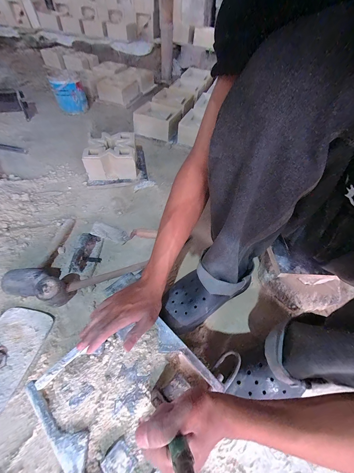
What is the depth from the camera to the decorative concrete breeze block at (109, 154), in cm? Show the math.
Edges: (81, 157), (136, 157)
Actual size across the line of sight ≈ 24.0 cm
Size in pixels = 136 - 81 = 55 px
Focal length ≈ 200 px
Distance from the camera = focal length · actual size / size in pixels = 200 · 24.0 / 55 = 87.3 cm
